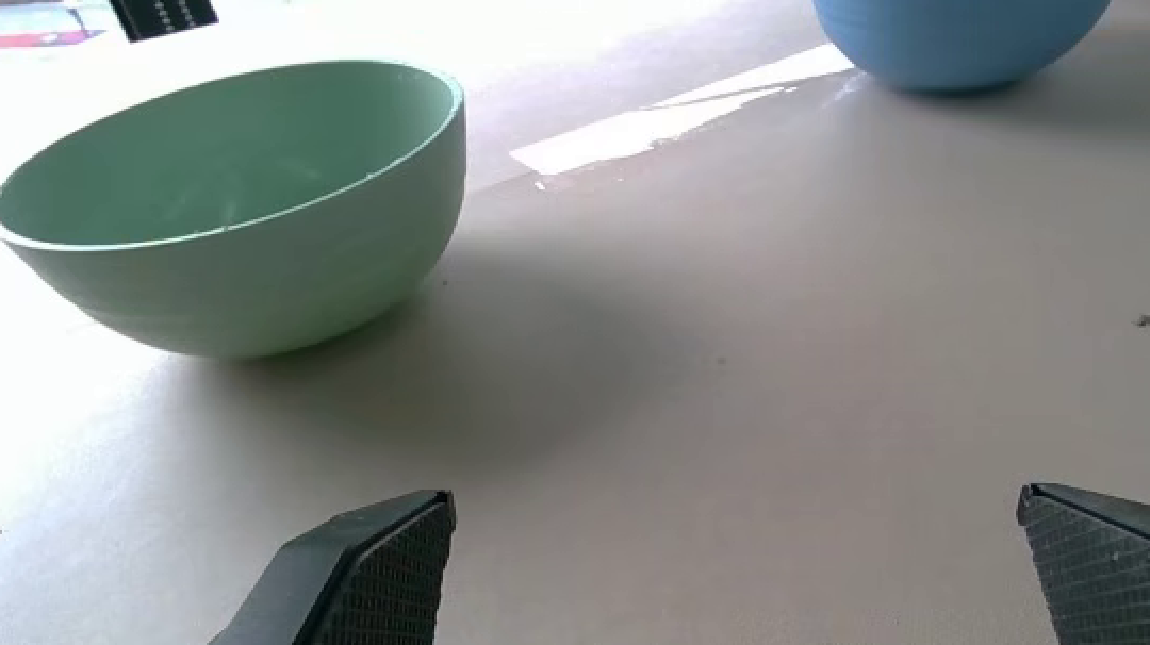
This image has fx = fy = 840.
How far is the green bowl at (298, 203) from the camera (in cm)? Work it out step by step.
Real size: about 12.1 cm
Edges: (36, 269), (465, 162)
Size in the image = sqrt((465 - 36)^2 + (269 - 162)^2) = 442 px
Depth = focal length * real size / size in the image = 840 * 12.1 / 442 = 23.0 cm
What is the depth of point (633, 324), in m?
0.253
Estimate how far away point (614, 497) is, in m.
0.199
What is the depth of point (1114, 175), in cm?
28.8
